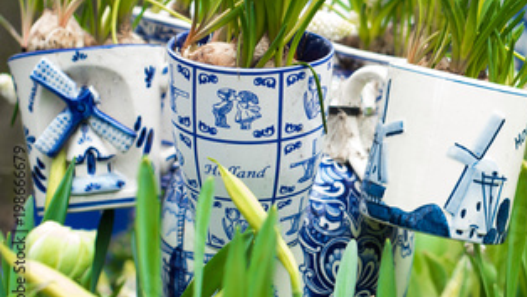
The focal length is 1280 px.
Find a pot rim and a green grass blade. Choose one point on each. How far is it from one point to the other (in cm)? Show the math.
Pot rim: pixel (247, 71), depth ≈ 65.7 cm
Green grass blade: pixel (200, 249), depth ≈ 60.9 cm
Difference in the image plane ≈ 8.5 cm
Depth difference = 65.7 − 60.9 = 4.8 cm
Distance = √(difference in the image plane² + depth difference²) = √(8.5² + 4.8²) = 9.8 cm
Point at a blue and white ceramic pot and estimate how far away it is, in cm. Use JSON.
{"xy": [249, 145], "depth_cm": 67.0}
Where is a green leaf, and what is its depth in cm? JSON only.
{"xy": [516, 244], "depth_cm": 71.7}
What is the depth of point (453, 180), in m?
0.68
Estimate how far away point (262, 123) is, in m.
0.67
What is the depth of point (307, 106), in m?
0.68
